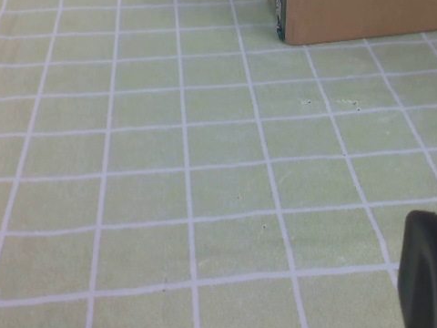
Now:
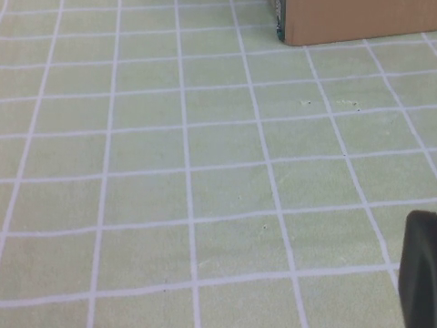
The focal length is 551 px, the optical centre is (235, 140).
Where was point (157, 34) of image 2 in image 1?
[157, 33]
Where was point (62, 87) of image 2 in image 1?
[61, 85]
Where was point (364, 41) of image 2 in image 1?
[364, 41]
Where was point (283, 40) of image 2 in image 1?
[283, 39]
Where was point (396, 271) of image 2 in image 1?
[396, 270]
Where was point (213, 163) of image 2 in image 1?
[213, 162]
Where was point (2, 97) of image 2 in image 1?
[1, 95]
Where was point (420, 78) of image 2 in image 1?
[420, 78]
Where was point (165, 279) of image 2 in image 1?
[164, 278]
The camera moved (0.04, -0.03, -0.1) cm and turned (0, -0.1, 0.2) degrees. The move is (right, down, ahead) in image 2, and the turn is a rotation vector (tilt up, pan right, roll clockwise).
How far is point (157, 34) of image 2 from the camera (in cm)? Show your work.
In image 1: (157, 33)
Lens distortion: small
Corrected for the turn = (157, 33) rotated by (0, 0.1, -0.2) degrees = (158, 33)
Disparity in x = 158 - 157 = 1 px, too small to triangulate
Estimated depth ≈ 44.9 cm
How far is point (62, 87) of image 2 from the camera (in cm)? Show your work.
In image 1: (61, 85)
Lens distortion: small
Corrected for the turn = (61, 85) rotated by (0, 0.1, -0.2) degrees = (62, 86)
Disparity in y = 86 - 87 = -1 px, too small to triangulate
Estimated depth ≈ 39.6 cm
